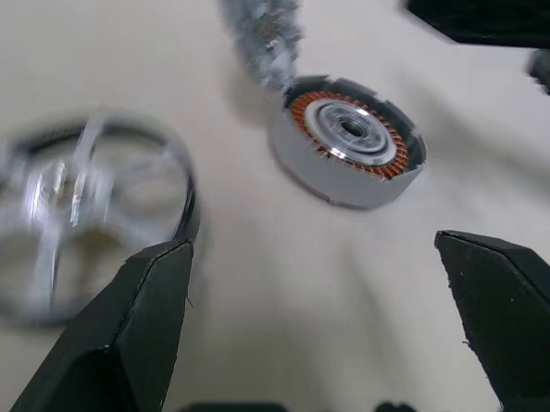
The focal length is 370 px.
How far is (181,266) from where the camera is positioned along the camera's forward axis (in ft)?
0.304

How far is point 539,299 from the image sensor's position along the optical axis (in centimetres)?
6.5

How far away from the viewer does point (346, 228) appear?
200 mm

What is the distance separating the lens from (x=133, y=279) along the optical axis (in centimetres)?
7.2

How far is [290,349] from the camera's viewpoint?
0.141 meters

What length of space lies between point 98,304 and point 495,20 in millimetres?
175

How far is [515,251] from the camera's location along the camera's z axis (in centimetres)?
7.7

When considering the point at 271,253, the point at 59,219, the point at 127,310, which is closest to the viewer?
the point at 127,310

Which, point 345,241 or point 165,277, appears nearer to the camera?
point 165,277

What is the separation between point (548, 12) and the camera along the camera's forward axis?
14.1 cm

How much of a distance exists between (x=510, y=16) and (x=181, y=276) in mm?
160

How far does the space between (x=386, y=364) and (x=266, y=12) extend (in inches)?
6.62

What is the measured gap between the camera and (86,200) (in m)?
0.122

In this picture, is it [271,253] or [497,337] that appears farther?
[271,253]

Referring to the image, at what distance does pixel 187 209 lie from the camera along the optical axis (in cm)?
13.7

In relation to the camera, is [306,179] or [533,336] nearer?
[533,336]

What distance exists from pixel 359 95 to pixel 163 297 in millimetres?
193

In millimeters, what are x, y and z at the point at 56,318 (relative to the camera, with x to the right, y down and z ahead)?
(-67, 34, 110)

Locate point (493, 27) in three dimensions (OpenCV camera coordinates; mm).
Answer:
(91, -75, 150)

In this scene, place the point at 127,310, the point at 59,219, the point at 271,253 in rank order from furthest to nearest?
the point at 271,253
the point at 59,219
the point at 127,310

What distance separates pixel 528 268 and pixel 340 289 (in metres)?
0.102

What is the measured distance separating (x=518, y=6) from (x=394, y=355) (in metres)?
0.150

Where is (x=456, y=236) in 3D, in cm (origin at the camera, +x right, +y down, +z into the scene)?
(4.8, 0.8, 9.7)
